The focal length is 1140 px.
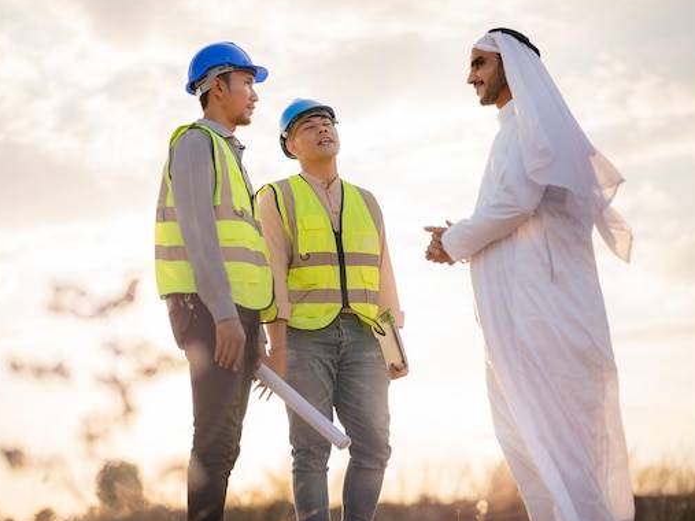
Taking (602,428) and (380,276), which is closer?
(602,428)

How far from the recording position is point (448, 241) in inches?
228

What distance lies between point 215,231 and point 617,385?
2.11 m

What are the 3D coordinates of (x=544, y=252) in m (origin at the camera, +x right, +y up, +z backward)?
(0.96, 0.04, -5.51)

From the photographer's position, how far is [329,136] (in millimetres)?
6471

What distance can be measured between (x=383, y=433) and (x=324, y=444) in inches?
14.5

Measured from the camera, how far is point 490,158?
19.2 ft

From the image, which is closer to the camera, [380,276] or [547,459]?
[547,459]

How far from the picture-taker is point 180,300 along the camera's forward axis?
194 inches

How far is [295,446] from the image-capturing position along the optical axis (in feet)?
19.5

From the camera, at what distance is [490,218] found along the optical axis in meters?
5.57

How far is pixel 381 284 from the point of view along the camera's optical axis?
6590 millimetres

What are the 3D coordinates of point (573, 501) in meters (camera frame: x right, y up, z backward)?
(1.04, -1.11, -5.24)

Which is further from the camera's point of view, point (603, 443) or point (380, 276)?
point (380, 276)

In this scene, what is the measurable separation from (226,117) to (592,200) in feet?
6.08

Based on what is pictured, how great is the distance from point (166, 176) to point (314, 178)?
1.50 metres

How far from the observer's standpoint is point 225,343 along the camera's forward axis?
4791 millimetres

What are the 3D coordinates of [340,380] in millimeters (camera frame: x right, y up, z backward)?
(-37, -645, -6124)

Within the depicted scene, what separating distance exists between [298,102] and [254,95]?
1.14m

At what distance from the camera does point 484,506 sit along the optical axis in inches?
258

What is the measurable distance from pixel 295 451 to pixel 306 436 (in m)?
0.13
